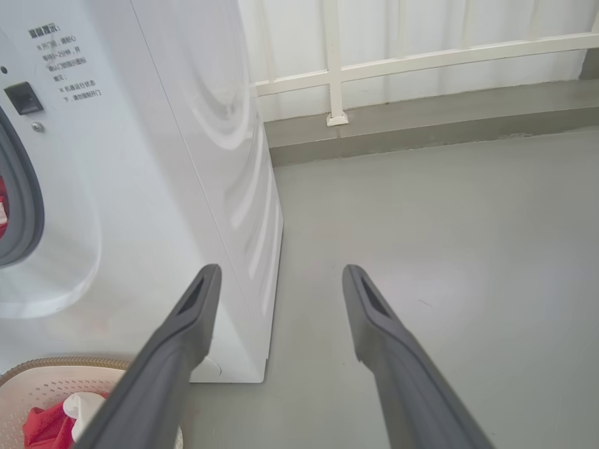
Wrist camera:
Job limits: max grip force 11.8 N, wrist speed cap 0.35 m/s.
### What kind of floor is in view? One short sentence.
It's a smooth, plain grey floor.

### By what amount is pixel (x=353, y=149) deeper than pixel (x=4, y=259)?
76.8 centimeters

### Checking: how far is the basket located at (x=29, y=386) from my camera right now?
41.6 centimeters

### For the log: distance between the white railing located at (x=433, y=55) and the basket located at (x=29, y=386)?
134.5 centimeters

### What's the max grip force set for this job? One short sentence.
The max grip force is 11.8 N.

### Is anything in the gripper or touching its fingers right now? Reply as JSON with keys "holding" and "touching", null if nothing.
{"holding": null, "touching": null}

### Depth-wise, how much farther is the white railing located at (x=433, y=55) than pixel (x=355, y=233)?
28.4 centimeters

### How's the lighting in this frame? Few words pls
Bright, fairly even light

